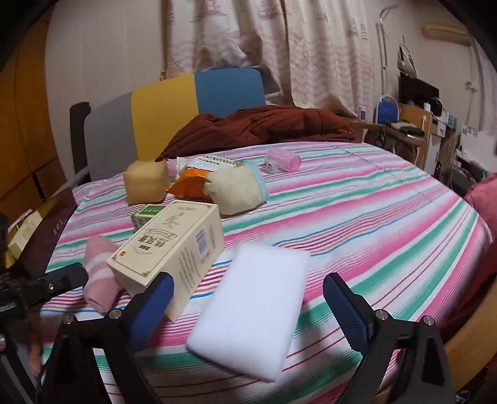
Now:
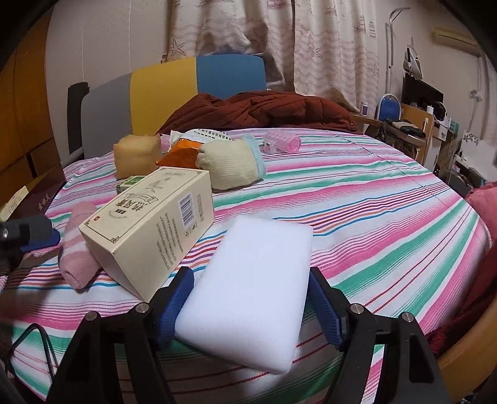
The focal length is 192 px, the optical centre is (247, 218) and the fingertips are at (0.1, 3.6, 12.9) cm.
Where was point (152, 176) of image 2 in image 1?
[167, 210]
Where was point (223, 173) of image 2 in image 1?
[229, 200]
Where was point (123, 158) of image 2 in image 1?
[133, 185]
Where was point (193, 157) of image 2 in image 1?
[201, 184]
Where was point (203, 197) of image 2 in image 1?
[214, 228]
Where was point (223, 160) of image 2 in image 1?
[229, 188]
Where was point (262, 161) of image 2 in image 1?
[265, 184]
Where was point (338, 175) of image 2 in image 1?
[337, 191]
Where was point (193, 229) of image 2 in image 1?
[207, 256]
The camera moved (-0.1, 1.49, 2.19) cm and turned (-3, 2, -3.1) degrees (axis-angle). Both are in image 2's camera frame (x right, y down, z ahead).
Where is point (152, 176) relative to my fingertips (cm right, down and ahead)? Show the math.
Match in image 1: (167, 210)
Lens distortion: too large to triangulate
Depth ≈ 14.3 cm
Right of the camera ≈ -7.9 cm
Down from the camera ≈ -3.5 cm
Offset = (right, down, depth) − fingertips = (-7.9, -3.5, 14.3) − (0.1, 3.6, 12.9) = (-8.0, -7.1, 1.4) cm
Between the fingers? no
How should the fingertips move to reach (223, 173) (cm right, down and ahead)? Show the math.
Match in image 1: (229, 200)
Lens distortion: too large to triangulate
Depth ≈ 20.0 cm
Right of the camera ≈ -2.6 cm
Down from the camera ≈ -4.8 cm
Offset = (right, down, depth) − fingertips = (-2.6, -4.8, 20.0) − (0.1, 3.6, 12.9) = (-2.7, -8.4, 7.1) cm
Between the fingers? no
